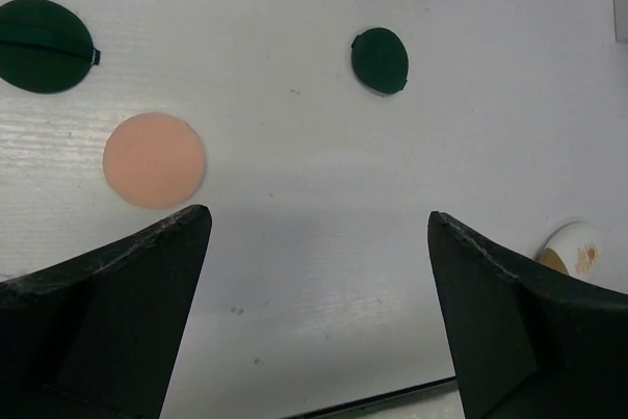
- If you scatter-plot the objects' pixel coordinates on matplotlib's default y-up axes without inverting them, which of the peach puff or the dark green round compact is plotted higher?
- the peach puff
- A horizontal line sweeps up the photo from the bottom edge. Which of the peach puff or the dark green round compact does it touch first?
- the peach puff
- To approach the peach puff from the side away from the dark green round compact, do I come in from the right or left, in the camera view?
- left
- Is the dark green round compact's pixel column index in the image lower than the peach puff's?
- no
